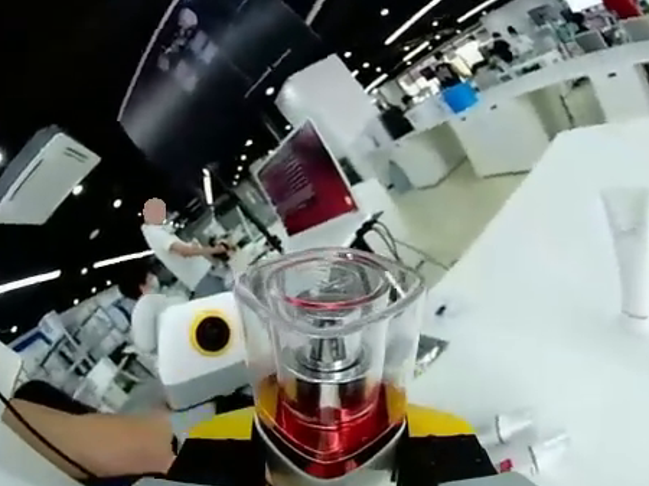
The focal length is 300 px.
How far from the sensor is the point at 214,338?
174 mm

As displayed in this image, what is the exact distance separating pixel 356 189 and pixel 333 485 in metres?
2.233

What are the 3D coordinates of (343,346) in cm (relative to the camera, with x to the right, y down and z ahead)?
(0.4, 2.3, 6.5)

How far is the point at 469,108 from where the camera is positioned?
2536 mm

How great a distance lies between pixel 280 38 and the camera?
1.532ft

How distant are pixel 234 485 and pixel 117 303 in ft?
19.108

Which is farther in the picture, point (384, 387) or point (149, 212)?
point (149, 212)

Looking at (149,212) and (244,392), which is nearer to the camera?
(244,392)

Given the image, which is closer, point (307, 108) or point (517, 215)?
point (517, 215)

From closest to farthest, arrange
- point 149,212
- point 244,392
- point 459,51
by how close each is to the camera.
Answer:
point 244,392 < point 149,212 < point 459,51

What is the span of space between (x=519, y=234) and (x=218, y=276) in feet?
6.861

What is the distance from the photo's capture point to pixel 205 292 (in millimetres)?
2185

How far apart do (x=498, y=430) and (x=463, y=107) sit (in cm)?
310.4

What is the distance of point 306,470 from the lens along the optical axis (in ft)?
0.217

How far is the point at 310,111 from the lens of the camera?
175.76 inches

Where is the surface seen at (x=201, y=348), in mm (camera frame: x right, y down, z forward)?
(-76, 63, 169)

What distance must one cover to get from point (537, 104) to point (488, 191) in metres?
1.066

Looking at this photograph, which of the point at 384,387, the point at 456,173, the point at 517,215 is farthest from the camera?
the point at 456,173

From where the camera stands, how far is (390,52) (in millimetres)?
4772

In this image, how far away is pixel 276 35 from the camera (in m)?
0.466

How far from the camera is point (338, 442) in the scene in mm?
67

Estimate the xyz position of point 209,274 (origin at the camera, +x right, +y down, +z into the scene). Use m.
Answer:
(-0.880, 0.228, 2.222)

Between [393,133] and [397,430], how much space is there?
3916mm
